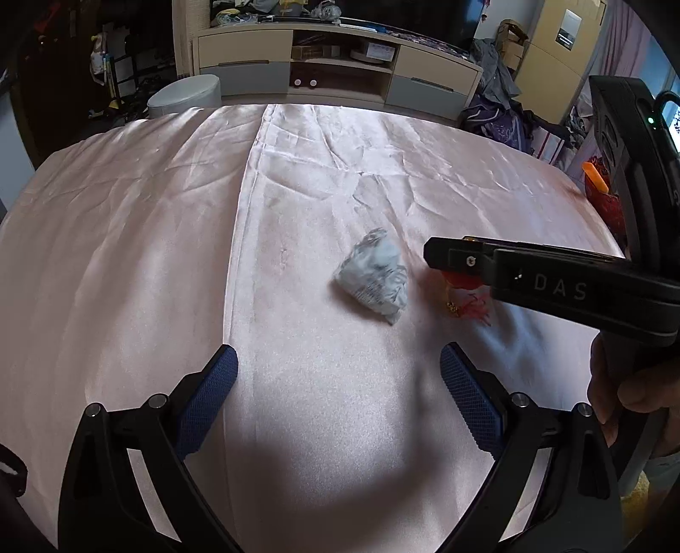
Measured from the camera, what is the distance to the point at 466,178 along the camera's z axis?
258mm

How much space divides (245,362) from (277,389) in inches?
0.83

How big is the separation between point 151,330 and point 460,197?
27.5 cm

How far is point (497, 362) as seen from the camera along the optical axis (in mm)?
144

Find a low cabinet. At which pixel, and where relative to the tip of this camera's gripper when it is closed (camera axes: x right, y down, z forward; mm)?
[336,64], offset (-25, -1083, 871)

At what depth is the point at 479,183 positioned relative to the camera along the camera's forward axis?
25.9 centimetres

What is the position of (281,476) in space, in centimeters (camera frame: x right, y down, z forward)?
(-2.8, 9.4, 9.3)

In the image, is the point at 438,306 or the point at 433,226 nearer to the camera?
the point at 438,306

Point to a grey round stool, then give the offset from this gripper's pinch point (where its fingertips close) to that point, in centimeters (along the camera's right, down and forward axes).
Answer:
[185, 96], offset (-57.7, -69.2, 54.2)

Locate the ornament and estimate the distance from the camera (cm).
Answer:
[461, 281], 14.4 cm

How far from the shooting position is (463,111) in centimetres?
115.6

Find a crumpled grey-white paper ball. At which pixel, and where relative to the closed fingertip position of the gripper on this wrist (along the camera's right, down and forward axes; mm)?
(374, 277), offset (18, -33, 8)

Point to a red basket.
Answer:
[602, 192]

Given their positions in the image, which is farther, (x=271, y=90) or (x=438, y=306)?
(x=271, y=90)

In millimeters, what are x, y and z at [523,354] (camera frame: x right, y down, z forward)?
(132, 58, 150)

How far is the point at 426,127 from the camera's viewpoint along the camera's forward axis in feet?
1.042

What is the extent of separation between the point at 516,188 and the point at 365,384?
0.318 meters

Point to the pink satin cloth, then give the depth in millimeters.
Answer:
[128,255], 139 millimeters

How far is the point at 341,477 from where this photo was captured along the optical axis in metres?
0.098

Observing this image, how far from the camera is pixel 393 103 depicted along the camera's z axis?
1.157 meters

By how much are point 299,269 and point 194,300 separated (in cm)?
6.6

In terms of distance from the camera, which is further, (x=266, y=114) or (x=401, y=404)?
(x=266, y=114)

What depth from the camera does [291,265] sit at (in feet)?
0.516
